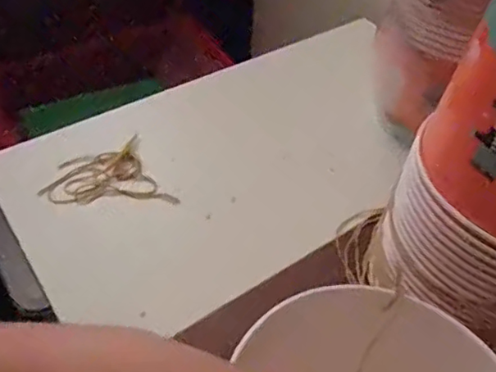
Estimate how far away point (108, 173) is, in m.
0.572
